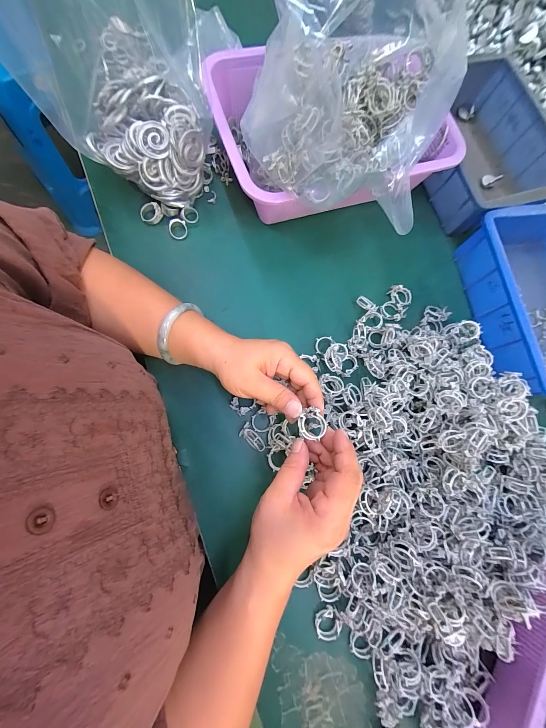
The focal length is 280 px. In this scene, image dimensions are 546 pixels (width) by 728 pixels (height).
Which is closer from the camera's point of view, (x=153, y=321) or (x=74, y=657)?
(x=74, y=657)

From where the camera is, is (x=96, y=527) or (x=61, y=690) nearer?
(x=61, y=690)

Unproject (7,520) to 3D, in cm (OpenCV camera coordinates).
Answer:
(-12.9, 7.6, 13.6)

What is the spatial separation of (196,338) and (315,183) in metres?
0.215

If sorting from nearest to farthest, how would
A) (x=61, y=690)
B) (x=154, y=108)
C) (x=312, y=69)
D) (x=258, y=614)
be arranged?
1. (x=61, y=690)
2. (x=258, y=614)
3. (x=312, y=69)
4. (x=154, y=108)

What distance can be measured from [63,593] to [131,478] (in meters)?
0.067

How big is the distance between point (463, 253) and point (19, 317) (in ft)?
1.638

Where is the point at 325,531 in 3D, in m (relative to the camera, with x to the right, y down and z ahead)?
(0.037, 0.117, 0.195)

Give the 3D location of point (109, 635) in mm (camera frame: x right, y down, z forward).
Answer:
(-88, 145, 149)

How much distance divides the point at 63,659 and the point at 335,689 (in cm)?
29.2

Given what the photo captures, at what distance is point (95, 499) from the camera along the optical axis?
0.567 feet

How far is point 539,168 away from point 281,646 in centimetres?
71.5

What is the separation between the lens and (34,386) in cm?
16.4

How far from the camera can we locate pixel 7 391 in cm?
15.3

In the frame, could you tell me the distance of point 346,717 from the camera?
0.278 m

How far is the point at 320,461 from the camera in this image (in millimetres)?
256

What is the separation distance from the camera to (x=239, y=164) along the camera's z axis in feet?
1.032

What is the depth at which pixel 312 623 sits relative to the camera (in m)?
0.293

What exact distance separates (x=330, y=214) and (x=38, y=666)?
494 mm

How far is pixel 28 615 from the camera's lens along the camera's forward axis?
12.9cm

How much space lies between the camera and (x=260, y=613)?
20.8cm

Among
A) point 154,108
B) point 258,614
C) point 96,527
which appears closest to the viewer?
point 96,527
